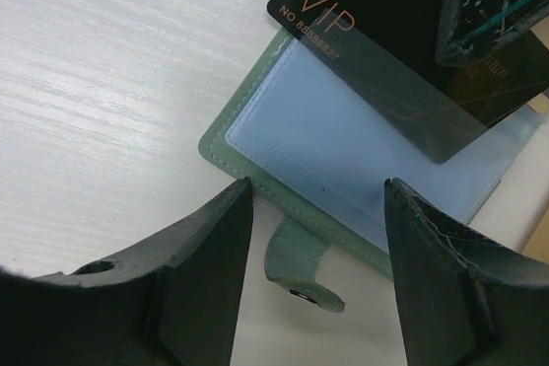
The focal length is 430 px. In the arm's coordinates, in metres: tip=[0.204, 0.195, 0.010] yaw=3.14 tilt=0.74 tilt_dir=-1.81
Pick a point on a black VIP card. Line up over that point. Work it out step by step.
Black VIP card: pixel (356, 3)
Going straight down, the gripper lands at: (315, 183)
Gap right in the picture: about 0.012 m
Gap up in the picture: about 0.061 m
Picture right, in the arm's axes = (cos(yaw), sin(yaw)) = (cos(3.14), sin(3.14)) = (-1.000, 0.002)
Picture up, in the arm's axes = (-sin(yaw), cos(yaw)) = (-0.002, -1.000)
Move = gap right * picture right + gap up * picture up = 0.012 * (-1.000, 0.002) + 0.061 * (-0.002, -1.000) = (-0.012, -0.061) m
Target = tip + move = (0.204, 0.195) + (-0.012, -0.061) = (0.192, 0.134) m
Length of the move = sqrt((-0.012)^2 + (-0.061)^2) = 0.062 m
Lined up to begin with (within 0.02 m)? 0.062 >= 0.02, so no
